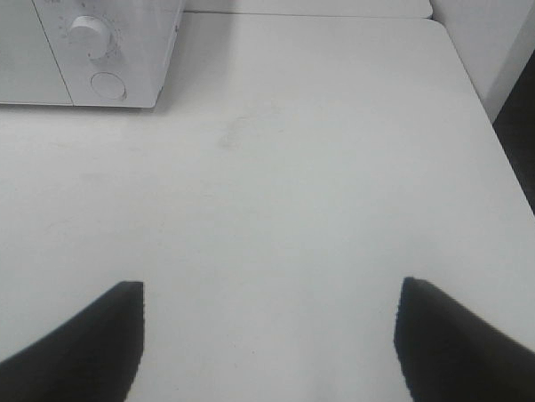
<question>Should the gripper go up or down in the onboard camera view so it's aimed squarely at the microwave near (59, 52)?</question>
<answer>up</answer>
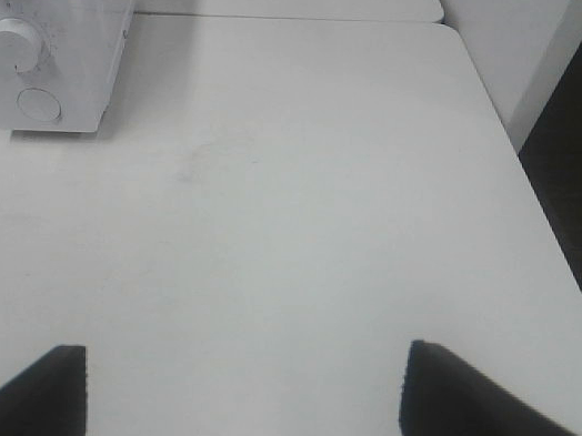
<question>Should the gripper go up or down in the onboard camera view so it's aimed squarely at the microwave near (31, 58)?</question>
<answer>up</answer>
